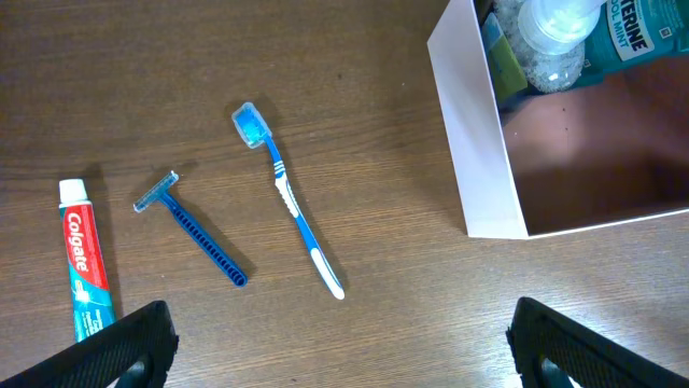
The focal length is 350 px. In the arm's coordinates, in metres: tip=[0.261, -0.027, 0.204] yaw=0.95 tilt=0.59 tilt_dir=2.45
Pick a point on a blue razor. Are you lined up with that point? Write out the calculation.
Blue razor: at (156, 194)
Going straight down, the gripper lands at: (334, 264)
Offset right in the picture ≈ -0.153 m
Offset up in the picture ≈ 0.059 m
Picture right, in the arm's axes = (cos(yaw), sin(yaw)) = (cos(0.95), sin(0.95)) = (0.582, 0.813)
Picture up, in the arm's axes = (-sin(yaw), cos(yaw)) = (-0.813, 0.582)
Move = offset right × picture right + offset up × picture up = -0.153 × (0.582, 0.813) + 0.059 × (-0.813, 0.582) = (-0.137, -0.090) m
New position = tip + move = (0.261, -0.027) + (-0.137, -0.090) = (0.124, -0.117) m
Length of the move = √((-0.137)² + (-0.090)²) = 0.164 m
Lined up (within 0.02 m)? 0.164 ≥ 0.02, so no
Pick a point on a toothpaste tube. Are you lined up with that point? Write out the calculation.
Toothpaste tube: at (94, 313)
Going straight down, the gripper lands at: (334, 264)
Offset right in the picture ≈ -0.196 m
Offset up in the picture ≈ -0.039 m
Picture right, in the arm's axes = (cos(yaw), sin(yaw)) = (cos(0.95), sin(0.95)) = (0.582, 0.813)
Picture up, in the arm's axes = (-sin(yaw), cos(yaw)) = (-0.813, 0.582)
Move = offset right × picture right + offset up × picture up = -0.196 × (0.582, 0.813) + (-0.039) × (-0.813, 0.582) = (-0.082, -0.182) m
New position = tip + move = (0.261, -0.027) + (-0.082, -0.182) = (0.179, -0.209) m
Length of the move = √((-0.082)² + (-0.182)²) = 0.200 m
Lined up (within 0.02 m)? 0.200 ≥ 0.02, so no
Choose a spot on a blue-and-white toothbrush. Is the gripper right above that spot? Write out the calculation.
Blue-and-white toothbrush: at (250, 123)
Going straight down, the gripper lands at: (334, 264)
Offset right in the picture ≈ -0.075 m
Offset up in the picture ≈ 0.122 m
Picture right, in the arm's axes = (cos(yaw), sin(yaw)) = (cos(0.95), sin(0.95)) = (0.582, 0.813)
Picture up, in the arm's axes = (-sin(yaw), cos(yaw)) = (-0.813, 0.582)
Move = offset right × picture right + offset up × picture up = -0.075 × (0.582, 0.813) + 0.122 × (-0.813, 0.582) = (-0.143, 0.010) m
New position = tip + move = (0.261, -0.027) + (-0.143, 0.010) = (0.118, -0.017) m
Length of the move = √((-0.143)² + 0.010²) = 0.143 m
Lined up (within 0.02 m)? 0.143 ≥ 0.02, so no
